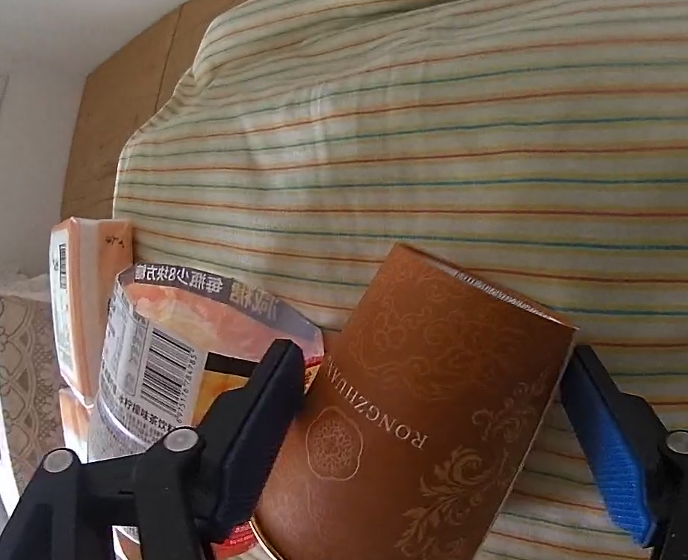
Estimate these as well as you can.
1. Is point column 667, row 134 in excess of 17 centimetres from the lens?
no
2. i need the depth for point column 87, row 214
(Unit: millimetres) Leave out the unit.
1190
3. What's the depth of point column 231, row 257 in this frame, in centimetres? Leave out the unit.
21.6
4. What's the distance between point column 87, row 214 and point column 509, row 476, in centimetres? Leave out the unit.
137.0
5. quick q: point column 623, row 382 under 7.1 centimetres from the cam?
no
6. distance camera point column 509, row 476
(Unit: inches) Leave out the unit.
3.9
